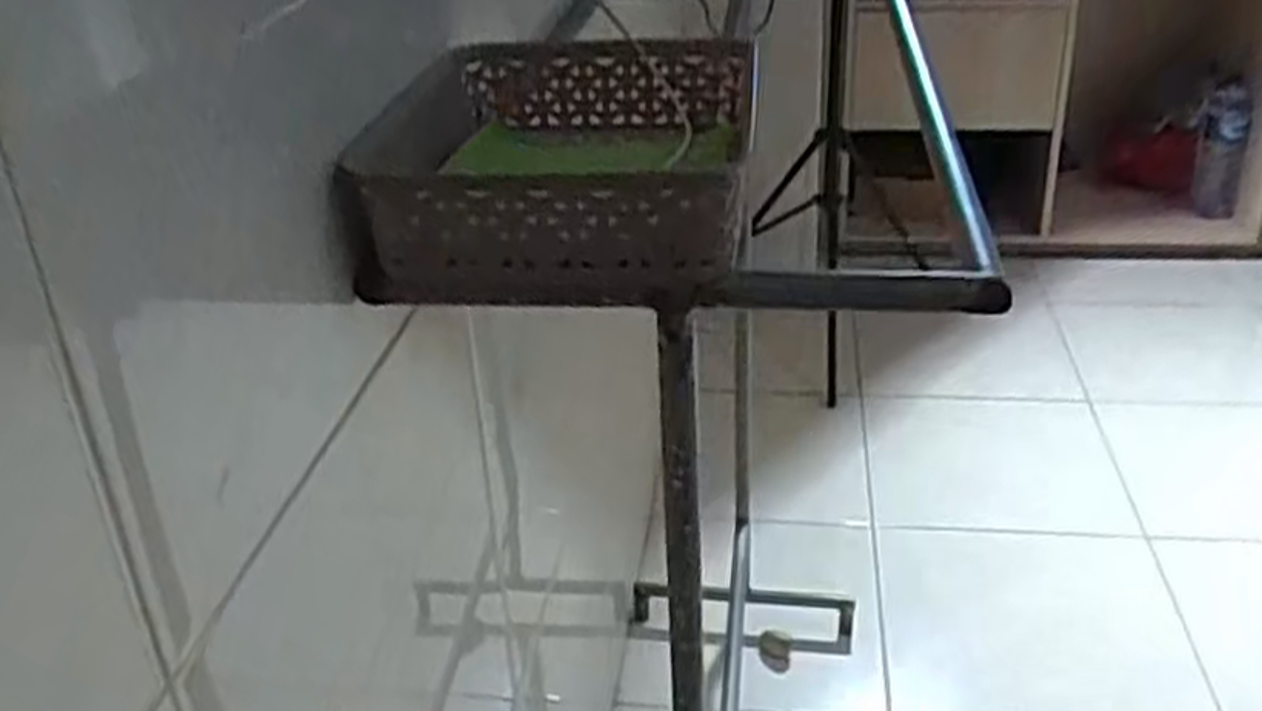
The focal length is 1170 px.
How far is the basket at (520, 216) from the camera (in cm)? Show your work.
Opposite edges: (335, 171), (739, 171)
Actual size ≈ 22.0 cm
Apparent size = 739 - 335 = 404 px
Distance = focal length * actual size / apparent size = 1170 * 22.0 / 404 = 63.7 cm
